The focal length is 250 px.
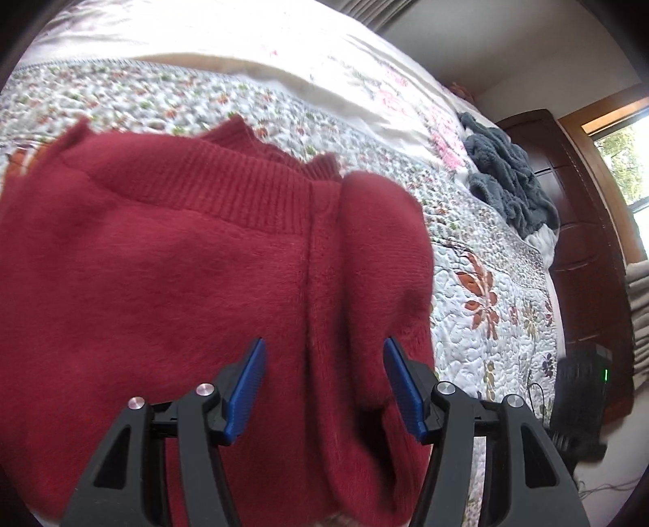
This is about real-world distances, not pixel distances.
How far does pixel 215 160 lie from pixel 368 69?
0.564m

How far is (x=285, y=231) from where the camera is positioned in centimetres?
17.3

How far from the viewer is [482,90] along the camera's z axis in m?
1.212

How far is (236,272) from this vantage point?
5.76 inches

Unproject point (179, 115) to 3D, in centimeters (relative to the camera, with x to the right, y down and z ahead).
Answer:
(-14.1, -15.6, 17.5)

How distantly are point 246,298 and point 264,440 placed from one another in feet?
0.276

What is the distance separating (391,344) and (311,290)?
0.229ft

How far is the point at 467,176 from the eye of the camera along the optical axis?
52.0 cm

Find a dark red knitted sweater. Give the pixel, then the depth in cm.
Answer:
(170, 268), 12.4 cm

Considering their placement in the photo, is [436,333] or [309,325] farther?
[436,333]

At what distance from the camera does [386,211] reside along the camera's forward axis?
0.563ft

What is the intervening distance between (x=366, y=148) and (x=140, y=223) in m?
0.309

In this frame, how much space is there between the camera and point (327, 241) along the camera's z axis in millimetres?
174

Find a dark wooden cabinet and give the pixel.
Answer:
(584, 260)

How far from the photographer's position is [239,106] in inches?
8.25

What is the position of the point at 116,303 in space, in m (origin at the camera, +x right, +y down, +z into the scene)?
(-0.114, 0.015, 0.101)

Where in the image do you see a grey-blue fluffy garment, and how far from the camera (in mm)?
(507, 183), 636 mm

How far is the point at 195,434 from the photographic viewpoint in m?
0.051

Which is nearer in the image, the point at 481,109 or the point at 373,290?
the point at 373,290

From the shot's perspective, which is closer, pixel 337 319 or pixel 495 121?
pixel 337 319
